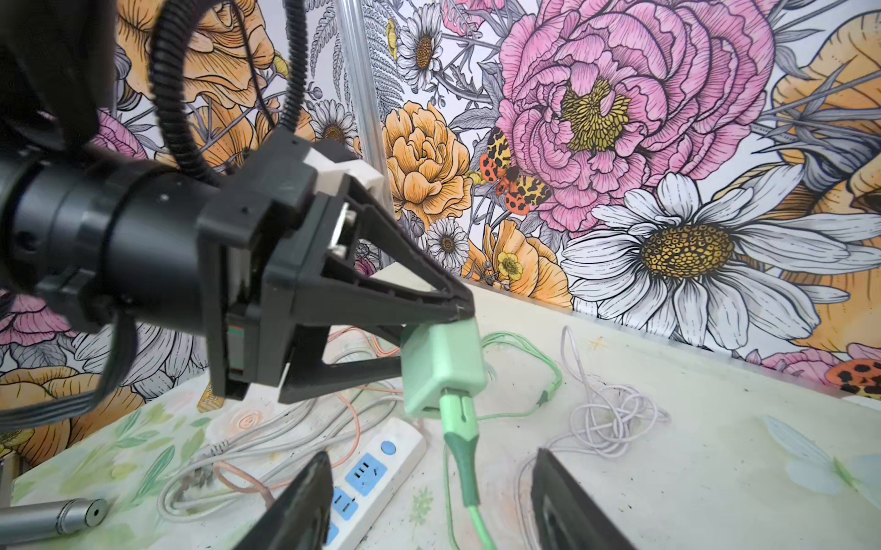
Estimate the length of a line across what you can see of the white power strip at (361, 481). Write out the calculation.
Real size ≈ 5.4 cm
Endpoints: (346, 470), (388, 501)
Size in the image = √((388 - 346)² + (501 - 470)²) = 52 px
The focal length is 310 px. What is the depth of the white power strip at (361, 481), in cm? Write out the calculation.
Distance from the camera = focal length · real size / size in the image = 310 · 5.4 / 52 = 32.2 cm
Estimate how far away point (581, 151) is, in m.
0.48
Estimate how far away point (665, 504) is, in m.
0.30
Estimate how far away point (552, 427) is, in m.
0.38
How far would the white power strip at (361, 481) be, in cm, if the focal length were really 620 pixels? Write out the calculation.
Distance from the camera = focal length · real size / size in the image = 620 · 5.4 / 52 = 64.4 cm
